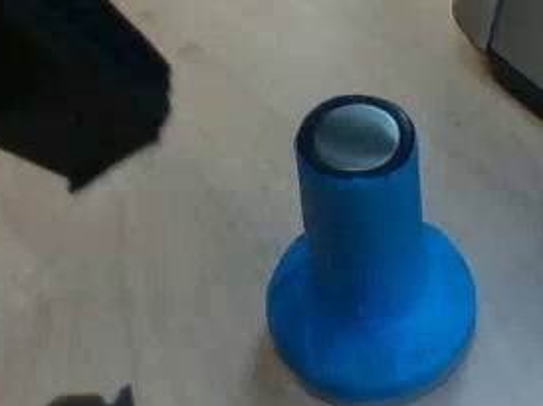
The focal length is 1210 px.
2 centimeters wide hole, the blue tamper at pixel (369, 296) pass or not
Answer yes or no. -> no
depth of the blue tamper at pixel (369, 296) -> Looks like 26.8 centimeters.
